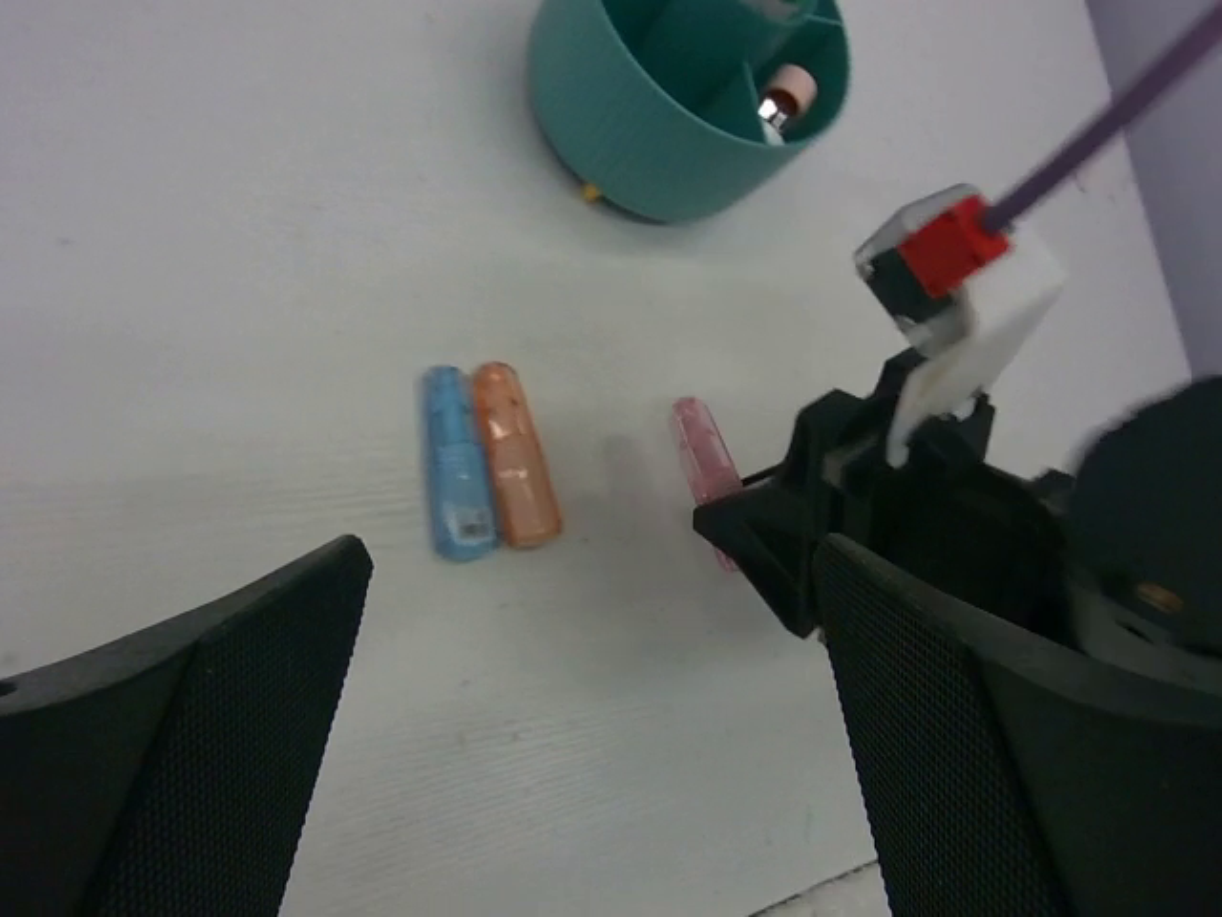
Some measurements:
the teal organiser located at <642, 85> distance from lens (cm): 30.8
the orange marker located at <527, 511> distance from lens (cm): 33.0
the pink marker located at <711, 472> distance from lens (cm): 35.8
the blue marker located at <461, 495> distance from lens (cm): 31.8
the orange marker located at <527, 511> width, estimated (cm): 2.4
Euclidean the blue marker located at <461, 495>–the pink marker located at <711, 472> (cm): 11.9
